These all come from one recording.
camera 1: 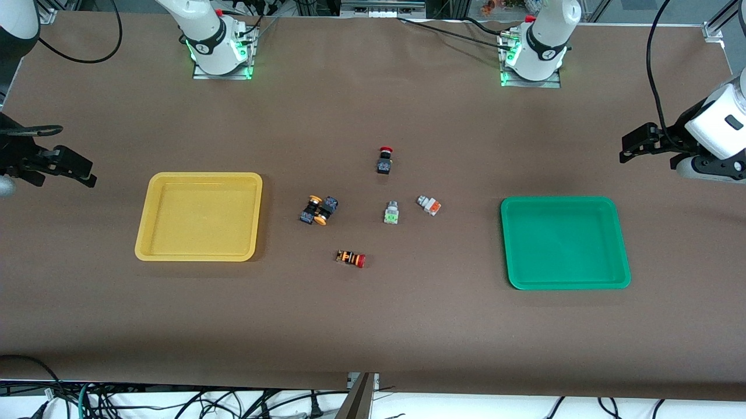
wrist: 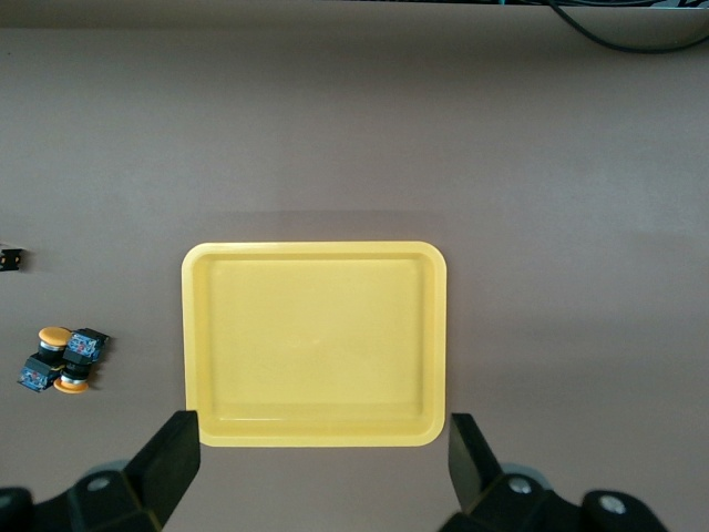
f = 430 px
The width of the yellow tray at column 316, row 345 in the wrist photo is 0.34 meters.
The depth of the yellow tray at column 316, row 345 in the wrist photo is 0.57 meters.
